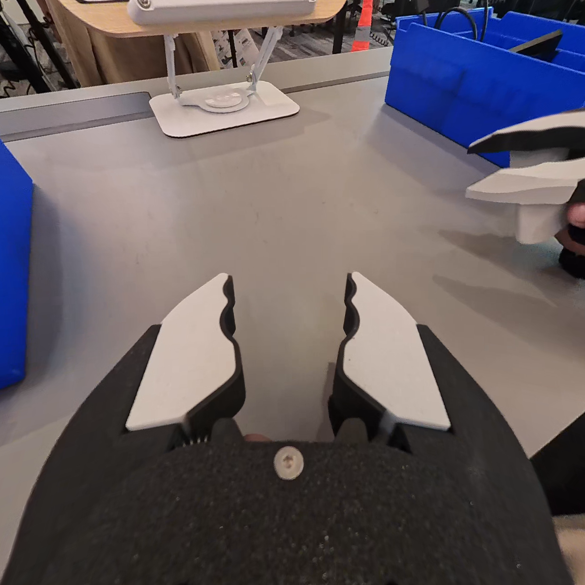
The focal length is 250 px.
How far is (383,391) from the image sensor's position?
67 mm

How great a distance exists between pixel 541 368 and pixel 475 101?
0.338 meters

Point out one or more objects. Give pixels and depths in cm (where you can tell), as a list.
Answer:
- wooden board (110,20): 24.3 cm
- black cable (455,19)
- orange cone (362,28): 136.8 cm

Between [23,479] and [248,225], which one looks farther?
[248,225]

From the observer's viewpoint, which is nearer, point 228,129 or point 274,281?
point 274,281

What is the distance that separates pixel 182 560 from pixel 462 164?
1.439ft

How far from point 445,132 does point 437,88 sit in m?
0.059

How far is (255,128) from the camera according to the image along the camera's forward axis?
0.382 m

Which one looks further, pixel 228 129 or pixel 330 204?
pixel 228 129

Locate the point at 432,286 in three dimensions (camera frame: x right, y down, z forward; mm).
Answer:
(125, -5, 218)

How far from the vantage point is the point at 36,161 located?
1.051ft

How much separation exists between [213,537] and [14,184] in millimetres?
370

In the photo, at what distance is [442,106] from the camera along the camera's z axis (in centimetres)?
35.6

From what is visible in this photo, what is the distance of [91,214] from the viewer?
264 millimetres

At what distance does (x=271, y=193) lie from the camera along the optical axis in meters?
0.290

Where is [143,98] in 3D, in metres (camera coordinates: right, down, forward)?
(-0.265, -0.346, 0.438)

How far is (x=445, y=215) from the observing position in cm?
27.2

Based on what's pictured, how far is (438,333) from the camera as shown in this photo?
0.193 meters
